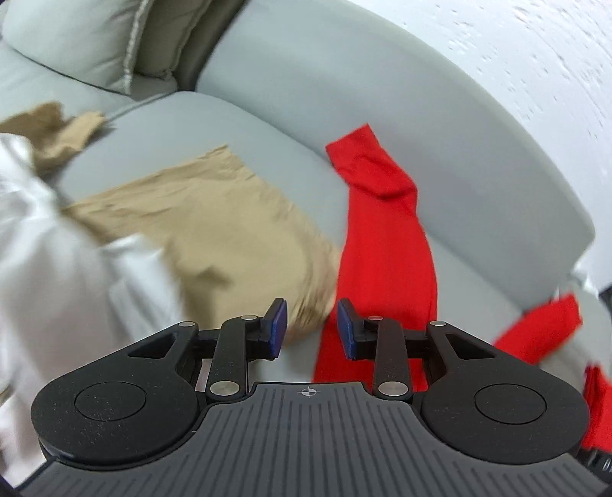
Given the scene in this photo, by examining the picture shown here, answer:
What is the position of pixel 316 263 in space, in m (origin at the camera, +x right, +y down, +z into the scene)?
(0.003, 0.024, 0.285)

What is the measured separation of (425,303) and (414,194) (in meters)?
0.189

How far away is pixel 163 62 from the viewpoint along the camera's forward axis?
1.277 feet

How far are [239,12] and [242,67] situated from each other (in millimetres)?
120

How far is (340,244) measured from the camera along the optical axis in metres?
0.349

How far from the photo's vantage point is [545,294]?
17.85 inches

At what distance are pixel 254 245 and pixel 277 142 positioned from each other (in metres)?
0.223

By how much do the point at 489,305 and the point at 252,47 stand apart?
0.614 meters

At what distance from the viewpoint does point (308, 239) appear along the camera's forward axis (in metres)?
0.310

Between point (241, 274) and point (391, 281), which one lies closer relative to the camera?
point (241, 274)

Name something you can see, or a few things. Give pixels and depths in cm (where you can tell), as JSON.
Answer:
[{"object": "red garment", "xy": [386, 237], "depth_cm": 38.0}, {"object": "white garment", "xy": [57, 287]}, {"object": "tan garment", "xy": [214, 222], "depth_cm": 26.9}]

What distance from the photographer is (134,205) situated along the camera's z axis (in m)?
0.243

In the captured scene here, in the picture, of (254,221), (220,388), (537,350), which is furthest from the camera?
(537,350)

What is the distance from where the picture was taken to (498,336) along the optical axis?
391mm

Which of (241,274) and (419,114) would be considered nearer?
(241,274)

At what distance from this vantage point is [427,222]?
461 mm

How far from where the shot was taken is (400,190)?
0.445 m

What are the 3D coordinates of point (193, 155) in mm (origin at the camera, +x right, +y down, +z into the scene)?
(-155, -109, 329)
